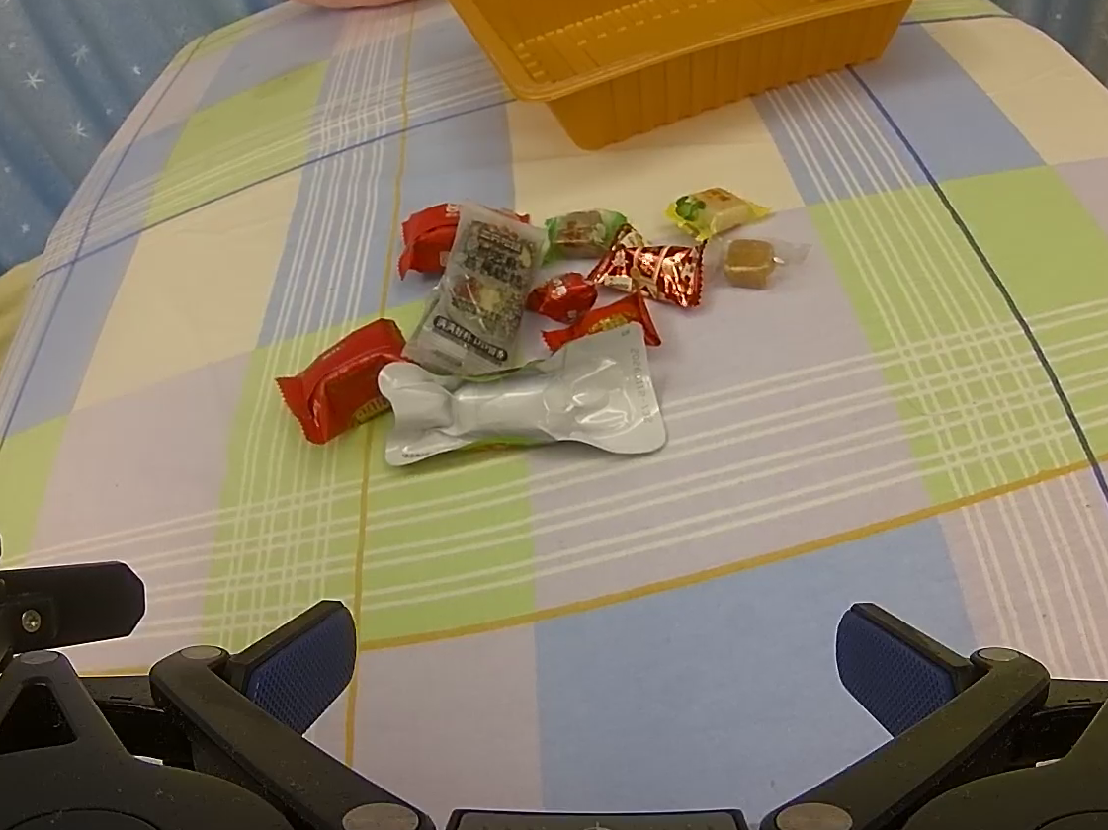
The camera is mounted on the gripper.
(1) How wide is the red packet from the gripper's point of view, in mm? No need to be exact. Tell me briefly.
Solution: Best guess: 36 millimetres.
(2) Which has the larger distance to the camera, the empty orange tray or the red packet? Answer in a sentence.
Solution: I think the empty orange tray.
(3) How far from the camera would you say the grey sachet is, in mm? No need to be exact. Answer in a sentence.
Solution: That's 316 millimetres.
(4) depth of the silver pouch
I need it in mm. No need to be exact. Tell me briefly.
Solution: About 286 millimetres from the camera.
